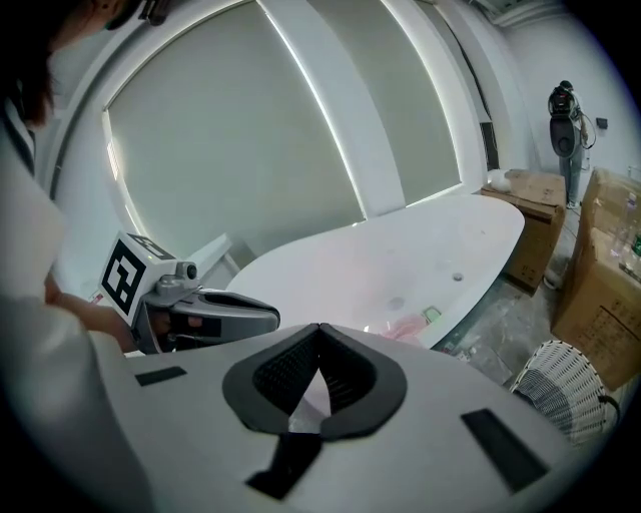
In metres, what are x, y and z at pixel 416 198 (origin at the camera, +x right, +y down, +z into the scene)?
(0.691, -0.399, 0.998)

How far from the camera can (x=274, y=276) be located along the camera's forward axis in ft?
2.117

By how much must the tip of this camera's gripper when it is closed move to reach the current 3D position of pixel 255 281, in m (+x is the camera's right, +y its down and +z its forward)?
(-0.249, 0.056, 0.436)

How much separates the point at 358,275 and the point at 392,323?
306 mm

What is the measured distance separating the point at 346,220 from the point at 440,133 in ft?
3.398

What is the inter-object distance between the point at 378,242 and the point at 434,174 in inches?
30.63

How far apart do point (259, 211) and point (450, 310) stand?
38.45 inches

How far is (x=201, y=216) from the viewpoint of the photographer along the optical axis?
0.815m

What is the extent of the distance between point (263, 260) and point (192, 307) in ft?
1.825

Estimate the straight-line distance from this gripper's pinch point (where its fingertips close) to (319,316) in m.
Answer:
0.679

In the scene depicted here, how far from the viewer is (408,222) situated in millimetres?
804

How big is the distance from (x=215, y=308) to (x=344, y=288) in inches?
28.30

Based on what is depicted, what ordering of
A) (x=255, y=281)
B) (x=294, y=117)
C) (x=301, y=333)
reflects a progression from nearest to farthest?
(x=301, y=333) < (x=255, y=281) < (x=294, y=117)

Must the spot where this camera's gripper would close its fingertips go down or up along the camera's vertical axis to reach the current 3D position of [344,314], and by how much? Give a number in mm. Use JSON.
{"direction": "down", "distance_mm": 277}

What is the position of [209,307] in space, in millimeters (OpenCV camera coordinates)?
(-109, 53, 122)

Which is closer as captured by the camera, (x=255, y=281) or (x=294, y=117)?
(x=255, y=281)

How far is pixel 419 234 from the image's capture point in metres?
0.810

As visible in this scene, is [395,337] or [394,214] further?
[394,214]

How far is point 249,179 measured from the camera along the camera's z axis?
803 mm

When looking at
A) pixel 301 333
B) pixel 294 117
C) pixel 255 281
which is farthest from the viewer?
pixel 294 117

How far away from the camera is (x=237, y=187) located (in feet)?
2.641

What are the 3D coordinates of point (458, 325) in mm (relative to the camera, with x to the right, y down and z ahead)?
(229, 124, 193)

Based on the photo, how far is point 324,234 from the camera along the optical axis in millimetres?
773

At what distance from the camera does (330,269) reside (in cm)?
77.5

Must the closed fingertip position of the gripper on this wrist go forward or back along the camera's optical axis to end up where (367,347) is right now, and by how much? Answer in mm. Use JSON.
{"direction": "back", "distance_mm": 34}

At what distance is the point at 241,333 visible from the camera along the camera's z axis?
129 millimetres
